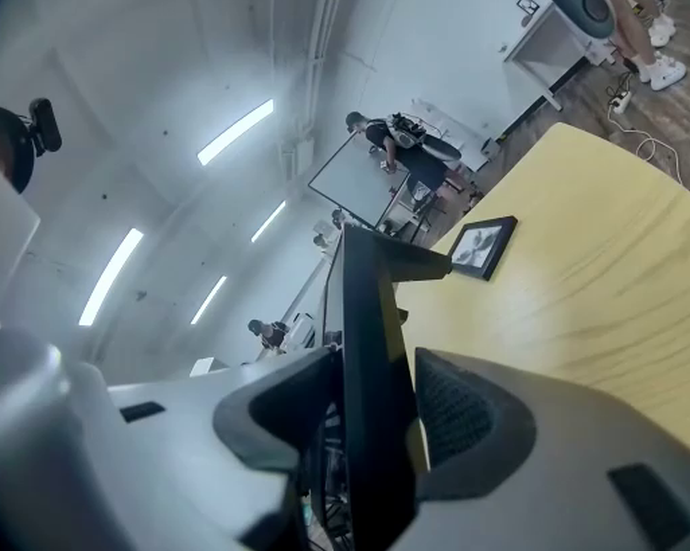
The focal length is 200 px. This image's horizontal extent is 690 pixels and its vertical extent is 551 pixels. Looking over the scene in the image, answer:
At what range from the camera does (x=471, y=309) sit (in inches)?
11.16

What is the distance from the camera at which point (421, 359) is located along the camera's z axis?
0.295ft

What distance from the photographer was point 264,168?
3582 millimetres

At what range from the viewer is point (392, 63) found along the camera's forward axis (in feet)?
6.067

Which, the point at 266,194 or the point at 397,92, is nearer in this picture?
the point at 397,92

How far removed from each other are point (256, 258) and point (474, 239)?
16.737ft

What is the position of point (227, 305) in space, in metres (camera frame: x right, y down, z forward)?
(-2.798, 0.756, 4.644)

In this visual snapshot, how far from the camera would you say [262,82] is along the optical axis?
2.206 meters

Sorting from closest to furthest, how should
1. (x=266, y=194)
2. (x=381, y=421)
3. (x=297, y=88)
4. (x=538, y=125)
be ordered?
(x=381, y=421)
(x=538, y=125)
(x=297, y=88)
(x=266, y=194)

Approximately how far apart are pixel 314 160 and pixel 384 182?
3.097m

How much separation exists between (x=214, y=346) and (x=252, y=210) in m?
3.321

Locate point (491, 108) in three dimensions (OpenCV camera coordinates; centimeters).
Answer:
(180.1, -209.3, 164.3)

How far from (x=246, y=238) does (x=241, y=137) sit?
8.315 feet

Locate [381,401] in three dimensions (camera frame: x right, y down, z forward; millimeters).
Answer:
(14, 55, 81)

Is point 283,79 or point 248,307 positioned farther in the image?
point 248,307

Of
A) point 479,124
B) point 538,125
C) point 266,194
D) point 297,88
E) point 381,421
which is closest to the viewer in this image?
point 381,421

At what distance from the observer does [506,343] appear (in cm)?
19.2

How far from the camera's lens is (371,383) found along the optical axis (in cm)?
8.6

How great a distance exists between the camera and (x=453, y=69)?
1.508 m

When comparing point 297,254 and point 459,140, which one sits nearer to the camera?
point 459,140

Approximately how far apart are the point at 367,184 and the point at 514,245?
2241 millimetres

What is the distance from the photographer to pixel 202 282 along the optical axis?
4.289 metres

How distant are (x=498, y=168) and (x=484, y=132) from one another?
73.9cm
